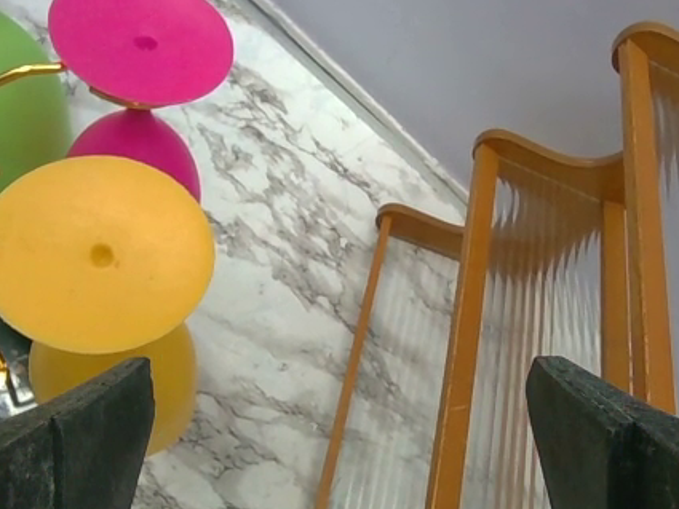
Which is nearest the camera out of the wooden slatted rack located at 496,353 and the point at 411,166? The wooden slatted rack located at 496,353.
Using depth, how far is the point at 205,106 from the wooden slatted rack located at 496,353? 15.6 in.
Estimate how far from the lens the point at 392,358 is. 23.0 in.
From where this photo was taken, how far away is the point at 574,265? 24.5 in.
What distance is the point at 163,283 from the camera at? 8.5 in.
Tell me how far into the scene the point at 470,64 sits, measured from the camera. 25.9 in.
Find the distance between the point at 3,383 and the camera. 18.0 in.
